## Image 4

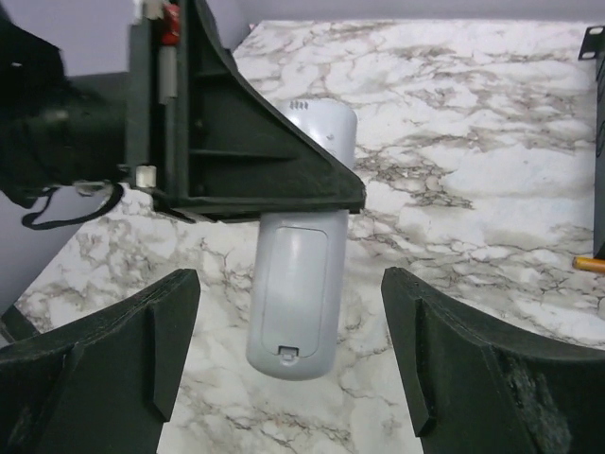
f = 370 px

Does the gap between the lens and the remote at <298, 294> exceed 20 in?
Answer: No.
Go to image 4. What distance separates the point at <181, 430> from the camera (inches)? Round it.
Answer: It's 15 in away.
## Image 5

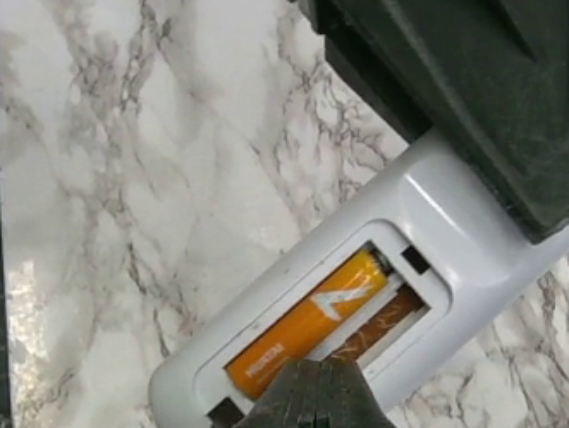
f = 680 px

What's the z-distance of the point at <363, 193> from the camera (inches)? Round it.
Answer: Looks like 6 in.
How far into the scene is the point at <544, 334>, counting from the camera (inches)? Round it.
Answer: It's roughly 15 in from the lens.
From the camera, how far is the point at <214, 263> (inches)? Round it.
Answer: 15 in from the camera.
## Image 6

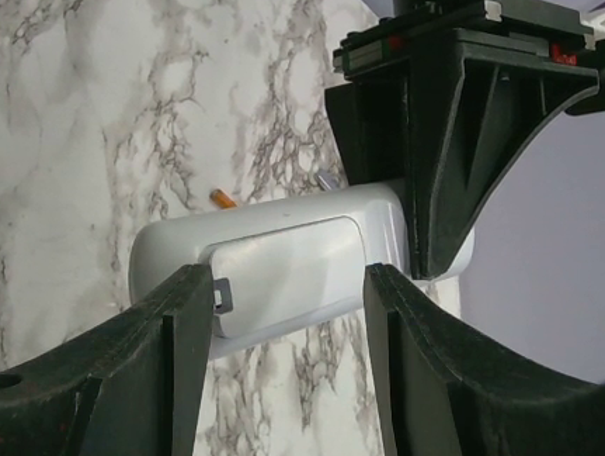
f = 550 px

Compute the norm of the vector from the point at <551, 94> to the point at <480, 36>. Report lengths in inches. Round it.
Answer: Around 2 in.
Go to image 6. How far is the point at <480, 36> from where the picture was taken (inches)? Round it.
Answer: Around 7 in.
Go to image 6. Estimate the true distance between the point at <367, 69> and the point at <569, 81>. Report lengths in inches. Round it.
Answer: About 3 in.
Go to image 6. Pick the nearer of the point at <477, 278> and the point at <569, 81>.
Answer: The point at <569, 81> is closest.
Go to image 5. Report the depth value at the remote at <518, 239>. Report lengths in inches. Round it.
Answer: About 6 in from the camera.
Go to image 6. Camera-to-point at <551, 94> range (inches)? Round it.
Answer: 9 in, roughly.
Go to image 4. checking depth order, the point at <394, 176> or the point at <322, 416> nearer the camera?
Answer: The nearer one is the point at <322, 416>.
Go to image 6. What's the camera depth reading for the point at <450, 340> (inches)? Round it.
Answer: Approximately 4 in.
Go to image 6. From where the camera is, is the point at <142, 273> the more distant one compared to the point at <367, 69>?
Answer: No.
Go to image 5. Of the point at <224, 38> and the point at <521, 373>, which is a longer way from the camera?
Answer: It would be the point at <224, 38>.
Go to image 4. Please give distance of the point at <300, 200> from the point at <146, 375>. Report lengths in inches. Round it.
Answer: Around 4 in, point to point.
